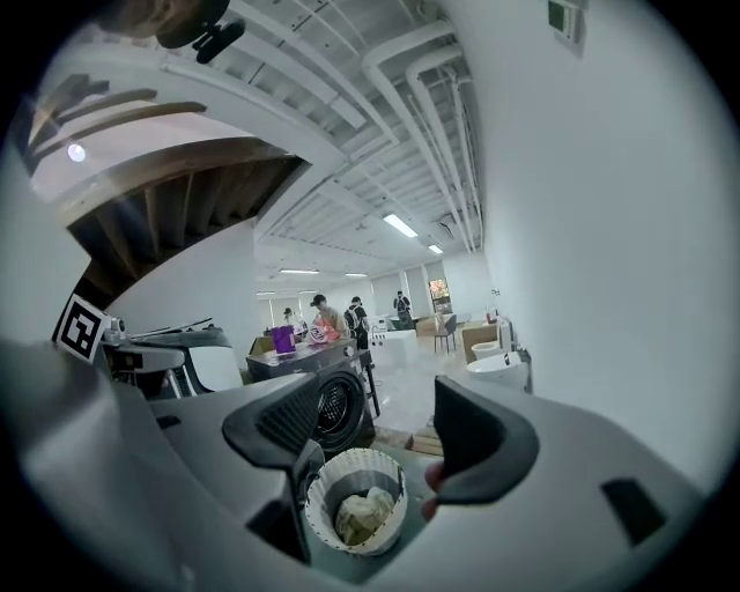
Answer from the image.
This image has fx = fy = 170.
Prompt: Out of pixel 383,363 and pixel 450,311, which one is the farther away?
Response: Pixel 450,311.

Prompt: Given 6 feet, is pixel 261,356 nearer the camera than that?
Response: Yes.

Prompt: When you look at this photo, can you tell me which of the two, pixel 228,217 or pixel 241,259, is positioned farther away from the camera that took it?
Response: Pixel 241,259.

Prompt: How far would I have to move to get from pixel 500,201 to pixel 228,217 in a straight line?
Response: Roughly 9.4 feet.

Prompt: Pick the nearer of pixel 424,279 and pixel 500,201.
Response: Pixel 500,201.

